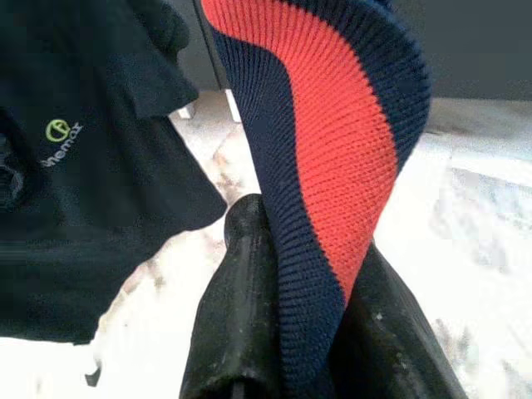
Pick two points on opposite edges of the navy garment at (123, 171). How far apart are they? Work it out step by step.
True size ≈ 23.6 cm
Edges: (20, 171), (202, 171)
Apparent size = 202 - 20 = 182 px
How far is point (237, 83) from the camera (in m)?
0.071
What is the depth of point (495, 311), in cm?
66.4
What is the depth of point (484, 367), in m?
0.615
